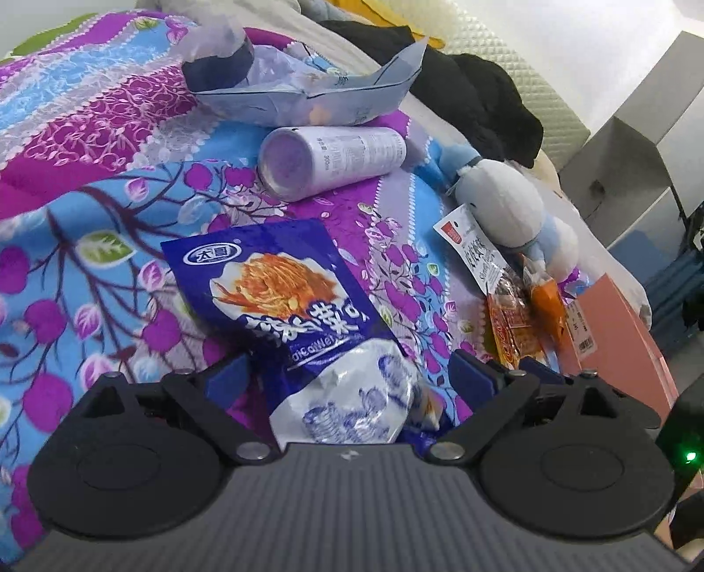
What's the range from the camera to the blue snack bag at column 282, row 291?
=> Maybe 149 mm.
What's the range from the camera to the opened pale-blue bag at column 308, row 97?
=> Maybe 234 mm.
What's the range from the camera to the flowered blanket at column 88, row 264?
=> Maybe 113 mm.
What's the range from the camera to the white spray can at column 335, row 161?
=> Maybe 249 mm.
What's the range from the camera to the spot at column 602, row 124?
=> Maybe 1557 mm.
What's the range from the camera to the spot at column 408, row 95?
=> Maybe 566 mm.
